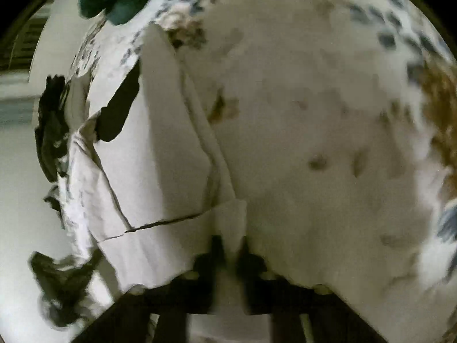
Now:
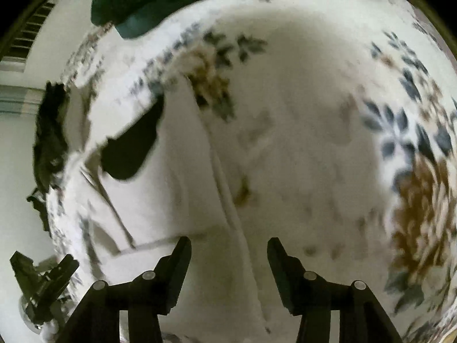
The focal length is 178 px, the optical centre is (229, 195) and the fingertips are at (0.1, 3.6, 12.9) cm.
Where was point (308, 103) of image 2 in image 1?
[279, 11]
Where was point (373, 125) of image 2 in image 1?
[359, 18]
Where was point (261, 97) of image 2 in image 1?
[231, 20]
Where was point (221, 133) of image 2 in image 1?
[194, 59]
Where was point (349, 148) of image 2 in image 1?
[335, 38]
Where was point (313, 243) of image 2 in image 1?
[319, 151]
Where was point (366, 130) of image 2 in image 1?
[353, 21]
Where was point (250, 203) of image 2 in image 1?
[228, 115]
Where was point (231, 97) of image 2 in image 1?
[204, 30]
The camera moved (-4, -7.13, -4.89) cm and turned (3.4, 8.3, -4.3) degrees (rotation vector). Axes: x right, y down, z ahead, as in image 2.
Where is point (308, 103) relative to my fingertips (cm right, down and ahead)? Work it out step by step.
Same point in image 1: (279, 11)
Lens distortion: too large to triangulate
Depth ~ 16.6 cm
Right of the camera ~ 8.8 cm
Down from the camera ~ -10.3 cm
From the fingertips = (right, down, depth) - fingertips = (8.8, -10.3, 16.6) - (0.1, 3.6, 12.9) = (8.7, -13.9, 3.7) cm
Between the fingers? no
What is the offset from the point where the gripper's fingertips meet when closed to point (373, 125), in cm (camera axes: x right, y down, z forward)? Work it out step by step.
Same point in image 1: (359, 18)
Lens distortion: too large to triangulate
Depth ~ 13.9 cm
Right of the camera ~ 16.1 cm
Down from the camera ~ -7.8 cm
From the fingertips = (right, down, depth) - fingertips = (16.1, -7.8, 13.9) - (0.1, 3.6, 12.9) = (16.0, -11.4, 1.0) cm
Between the fingers? no
